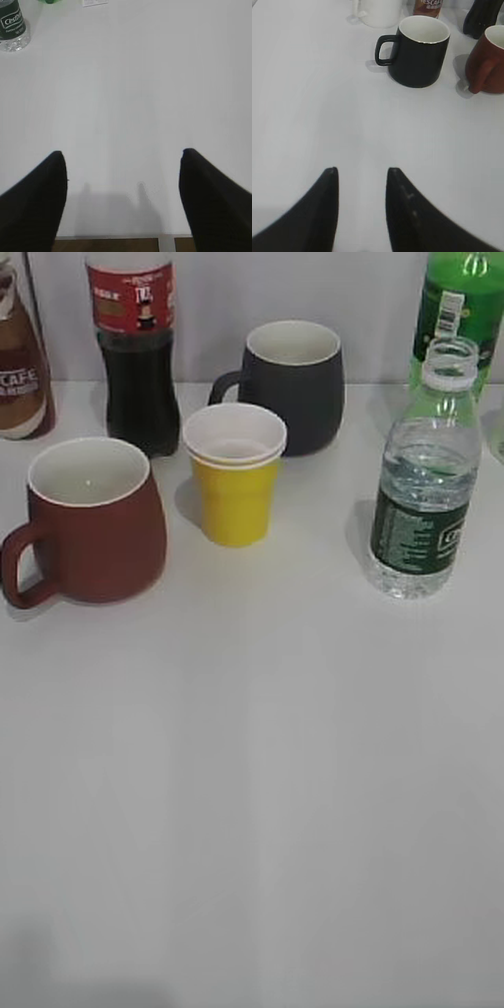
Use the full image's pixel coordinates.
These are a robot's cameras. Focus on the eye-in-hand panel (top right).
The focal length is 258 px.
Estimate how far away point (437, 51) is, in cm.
37.8
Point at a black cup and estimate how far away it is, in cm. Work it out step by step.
Location: (419, 49)
Endpoints: (401, 84), (420, 15)
Span in the image = √((420 - 401)² + (84 - 15)²) = 72 px
Physical span ≈ 11.4 cm
Distance from the camera = focal length · physical span / span in the image = 258 · 11.4 / 72 = 40.9 cm
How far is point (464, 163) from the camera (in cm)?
33.7
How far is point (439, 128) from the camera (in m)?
0.376
